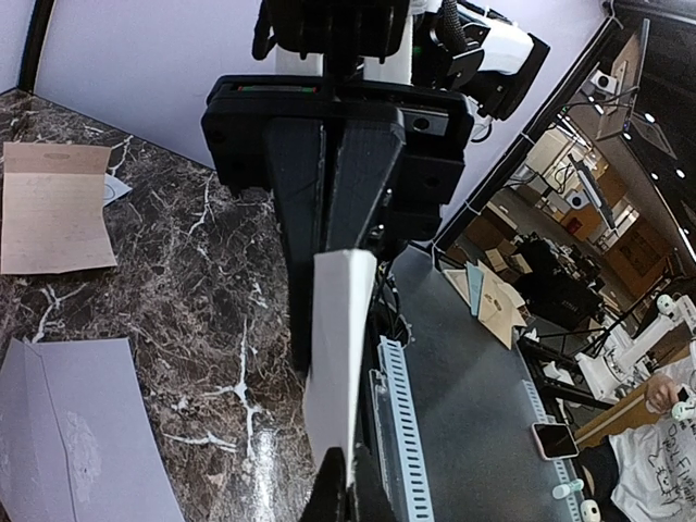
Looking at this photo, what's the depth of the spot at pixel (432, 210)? From the viewpoint of this photo, the spot at pixel (432, 210) is 158 millimeters away.
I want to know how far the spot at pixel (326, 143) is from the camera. The camera's distance to the spot at pixel (326, 143) comes out to 119 millimeters.
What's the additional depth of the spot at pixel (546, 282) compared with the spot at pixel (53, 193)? Compared with the spot at pixel (53, 193), the spot at pixel (546, 282) is farther from the lens by 2797 millimeters.
